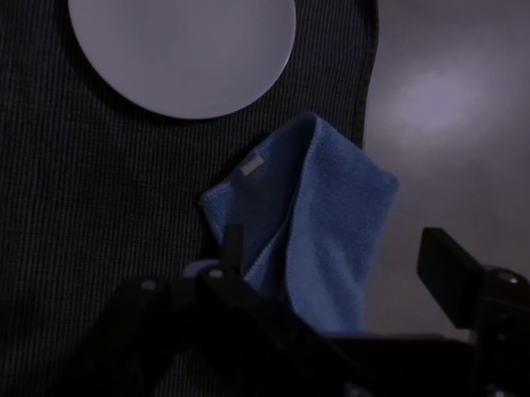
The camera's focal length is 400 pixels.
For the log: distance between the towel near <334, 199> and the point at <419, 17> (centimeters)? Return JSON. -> {"estimate_cm": 16.8}
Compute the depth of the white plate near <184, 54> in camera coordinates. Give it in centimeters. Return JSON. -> {"estimate_cm": 27.2}
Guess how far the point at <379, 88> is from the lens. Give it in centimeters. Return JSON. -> {"estimate_cm": 31.4}
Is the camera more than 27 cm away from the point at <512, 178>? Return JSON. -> {"estimate": true}
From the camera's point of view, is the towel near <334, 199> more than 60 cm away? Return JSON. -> {"estimate": false}
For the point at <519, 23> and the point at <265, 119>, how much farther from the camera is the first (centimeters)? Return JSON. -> {"estimate_cm": 6.1}
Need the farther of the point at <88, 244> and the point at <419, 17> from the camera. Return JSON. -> {"estimate": "point at <419, 17>"}
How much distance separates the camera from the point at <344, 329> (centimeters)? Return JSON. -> {"estimate_cm": 28.7}
